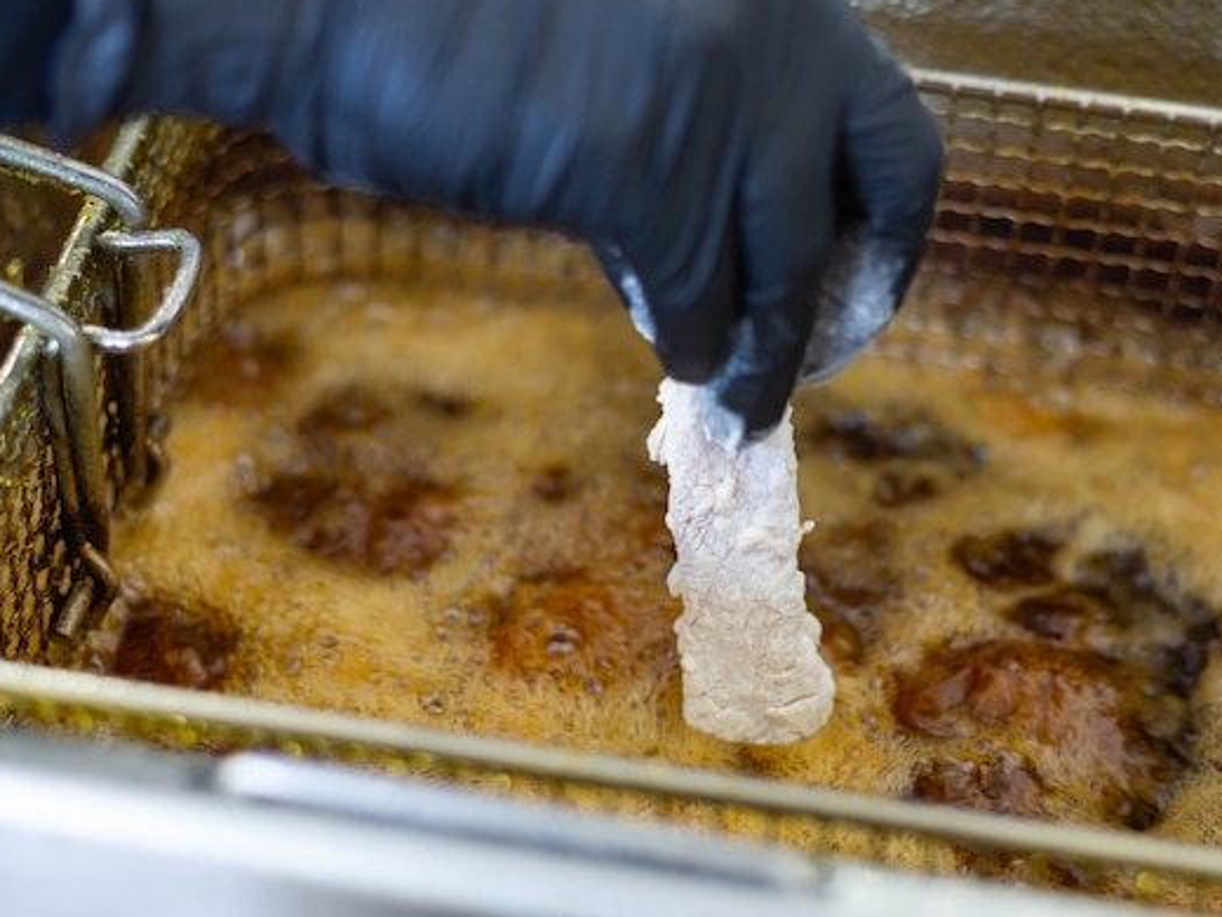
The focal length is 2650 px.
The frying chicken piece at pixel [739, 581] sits 585 millimeters from the camera.
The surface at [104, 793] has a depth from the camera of 469 millimeters.
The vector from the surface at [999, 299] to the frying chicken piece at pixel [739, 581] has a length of 179 millimeters.
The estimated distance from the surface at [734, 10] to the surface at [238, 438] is 254 millimeters.
